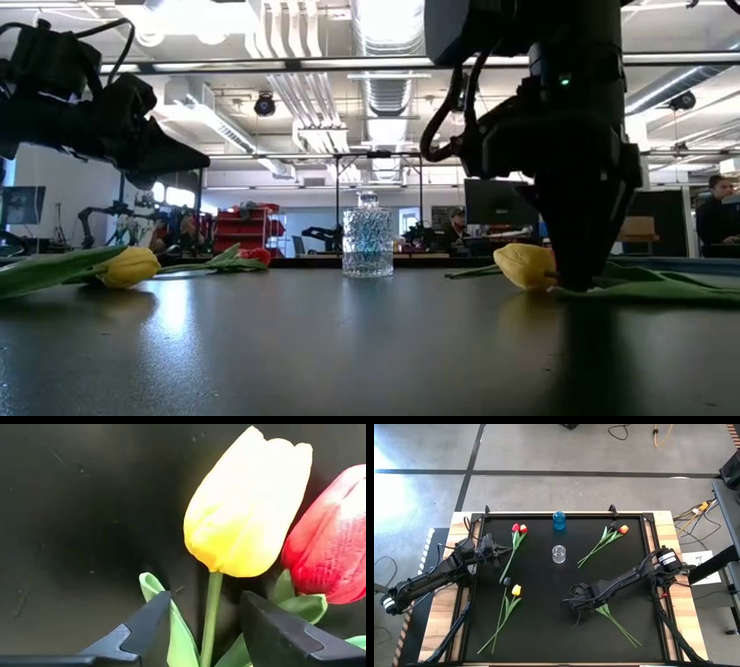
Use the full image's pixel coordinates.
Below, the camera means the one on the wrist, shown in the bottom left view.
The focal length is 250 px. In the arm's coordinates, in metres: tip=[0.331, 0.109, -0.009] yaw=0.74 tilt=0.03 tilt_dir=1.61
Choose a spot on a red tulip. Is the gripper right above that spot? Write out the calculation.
Red tulip: pixel (348, 536)
Going straight down, the gripper lands at: (211, 603)
Error right in the picture ≈ 0.037 m
Error up in the picture ≈ 0.036 m
Picture right, in the arm's axes = (cos(yaw), sin(yaw)) = (cos(0.74), sin(0.74)) = (0.738, 0.674)
Picture up, in the arm's axes = (-sin(yaw), cos(yaw)) = (-0.674, 0.738)
Move = error right × picture right + error up × picture up = 0.037 × (0.738, 0.674) + 0.036 × (-0.674, 0.738) = (0.003, 0.052) m
Goal = tip + move = (0.331, 0.109) + (0.003, 0.052) = (0.334, 0.161) m
Length of the move = √(0.003² + 0.052²) = 0.052 m
Lined up (within 0.02 m)? 0.052 ≥ 0.02, so no
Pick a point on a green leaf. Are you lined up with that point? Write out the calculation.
Green leaf: pixel (177, 644)
Going straight down, the gripper lands at: (211, 603)
Error right in the picture ≈ -0.016 m
Error up in the picture ≈ -0.014 m
Picture right, in the arm's axes = (cos(yaw), sin(yaw)) = (cos(0.74), sin(0.74)) = (0.738, 0.674)
Picture up, in the arm's axes = (-sin(yaw), cos(yaw)) = (-0.674, 0.738)
Move = error right × picture right + error up × picture up = -0.016 × (0.738, 0.674) + (-0.014) × (-0.674, 0.738) = (-0.002, -0.021) m
Goal = tip + move = (0.331, 0.109) + (-0.002, -0.021) = (0.329, 0.088) m
Length of the move = √((-0.002)² + (-0.021)²) = 0.021 m
Lined up (within 0.02 m)? 0.021 ≥ 0.02, so no
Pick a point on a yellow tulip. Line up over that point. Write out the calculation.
Yellow tulip: pixel (247, 509)
Going straight down, the gripper lands at: (211, 603)
Error right in the picture ≈ 0.005 m
Error up in the picture ≈ 0.044 m
Picture right, in the arm's axes = (cos(yaw), sin(yaw)) = (cos(0.74), sin(0.74)) = (0.738, 0.674)
Picture up, in the arm's axes = (-sin(yaw), cos(yaw)) = (-0.674, 0.738)
Move = error right × picture right + error up × picture up = 0.005 × (0.738, 0.674) + 0.044 × (-0.674, 0.738) = (-0.026, 0.036) m
Goal = tip + move = (0.331, 0.109) + (-0.026, 0.036) = (0.305, 0.145) m
Length of the move = √((-0.026)² + 0.036²) = 0.044 m
Lined up before the move (within 0.02 m)? 0.044 ≥ 0.02, so no
